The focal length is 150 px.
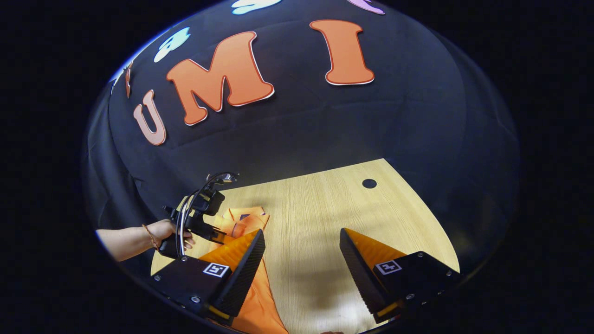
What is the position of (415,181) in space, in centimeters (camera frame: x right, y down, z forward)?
(62.0, 6.4, 60.9)

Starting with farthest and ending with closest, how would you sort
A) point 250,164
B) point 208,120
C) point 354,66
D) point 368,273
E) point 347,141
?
point 250,164, point 347,141, point 208,120, point 354,66, point 368,273

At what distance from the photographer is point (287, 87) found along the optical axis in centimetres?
37.7

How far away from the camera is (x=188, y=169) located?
586 mm

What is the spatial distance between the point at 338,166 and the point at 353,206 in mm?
239

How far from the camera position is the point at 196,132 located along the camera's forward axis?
1.500ft

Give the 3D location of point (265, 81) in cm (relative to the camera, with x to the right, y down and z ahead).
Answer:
(-9.6, -29.8, 35.6)

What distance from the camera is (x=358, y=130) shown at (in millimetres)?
488

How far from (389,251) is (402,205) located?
37.7 centimetres

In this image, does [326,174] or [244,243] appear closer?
[244,243]

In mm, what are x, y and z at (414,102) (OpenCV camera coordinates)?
(448, -297, 379)

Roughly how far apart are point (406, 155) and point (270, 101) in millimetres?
629

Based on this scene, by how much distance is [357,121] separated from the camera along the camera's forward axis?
0.463 meters

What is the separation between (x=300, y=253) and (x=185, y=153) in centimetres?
63.0

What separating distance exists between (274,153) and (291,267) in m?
0.438

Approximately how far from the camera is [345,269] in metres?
0.258

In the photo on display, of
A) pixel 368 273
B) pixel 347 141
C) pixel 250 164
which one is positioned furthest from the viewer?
pixel 250 164

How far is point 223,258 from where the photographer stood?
0.085 meters

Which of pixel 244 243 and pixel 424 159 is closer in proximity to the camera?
pixel 244 243

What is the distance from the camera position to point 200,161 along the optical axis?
55.6 cm

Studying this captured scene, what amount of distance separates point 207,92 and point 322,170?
0.560 meters

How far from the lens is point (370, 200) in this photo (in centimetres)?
42.7

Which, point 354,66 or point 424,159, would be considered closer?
point 354,66
